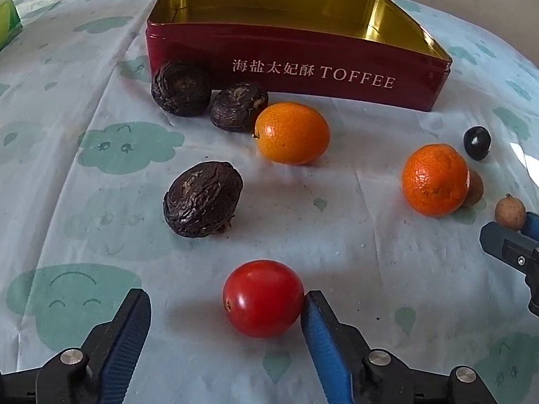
Operator: Using the dark round fruit at (181, 87) as the anchor, which vertical direction in the image is the small brown fruit at (477, 186)? Answer up or down.
Robot: Down
Operator: Thinking about the red tomato at (264, 294), would the dark round fruit at (181, 87) need to go farther away from the camera or closer to the camera to end up in the same spot?
Robot: Closer
Operator: What displacement of the small brown fruit at (477, 186), in camera-frame left/right, up/down and forward/back, would make it coincide with the red tomato at (264, 294)? Report lengths in centimetres.
Robot: Left 14 cm, down 5 cm and back 4 cm
